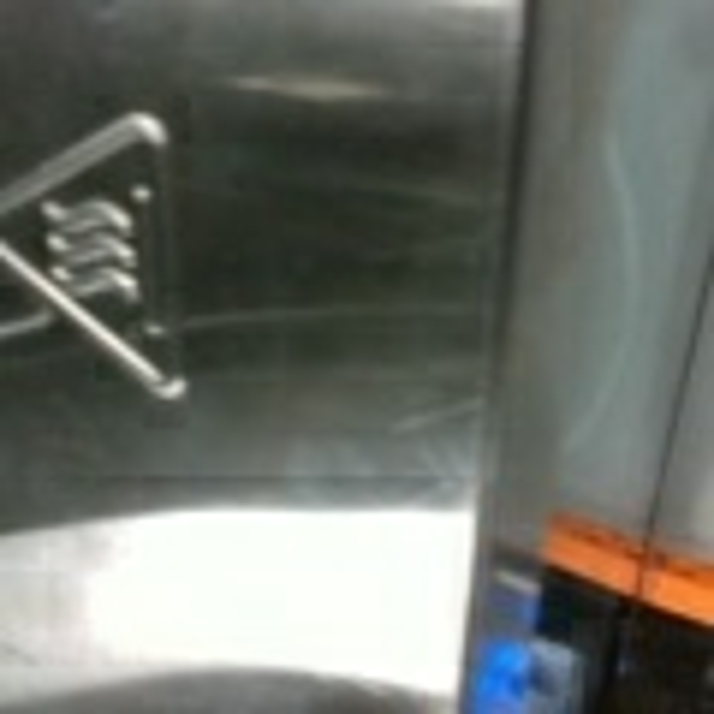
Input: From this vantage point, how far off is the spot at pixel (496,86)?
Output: 3.4 in
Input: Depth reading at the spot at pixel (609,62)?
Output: 10.2 in
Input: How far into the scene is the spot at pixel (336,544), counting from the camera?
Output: 4.5 in
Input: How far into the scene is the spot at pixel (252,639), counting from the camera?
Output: 5.0 in
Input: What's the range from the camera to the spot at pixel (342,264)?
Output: 3.9 in
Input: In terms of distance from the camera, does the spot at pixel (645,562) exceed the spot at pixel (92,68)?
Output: yes
